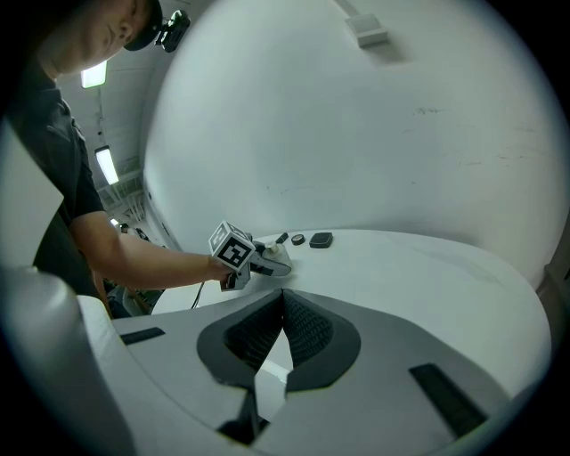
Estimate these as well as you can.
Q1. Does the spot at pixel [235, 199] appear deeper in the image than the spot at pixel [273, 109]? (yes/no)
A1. Yes.

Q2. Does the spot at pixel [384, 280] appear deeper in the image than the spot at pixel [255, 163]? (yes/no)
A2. No.

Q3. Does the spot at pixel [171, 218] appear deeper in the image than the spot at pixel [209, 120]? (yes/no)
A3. Yes.

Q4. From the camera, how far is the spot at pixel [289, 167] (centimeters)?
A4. Approximately 46.4 cm.

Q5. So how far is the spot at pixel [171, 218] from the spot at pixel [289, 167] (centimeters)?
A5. Approximately 215.5 cm.

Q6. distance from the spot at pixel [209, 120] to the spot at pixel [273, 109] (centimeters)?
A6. Approximately 38.8 cm.

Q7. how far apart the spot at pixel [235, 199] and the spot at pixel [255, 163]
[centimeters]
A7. Approximately 25.0 cm.

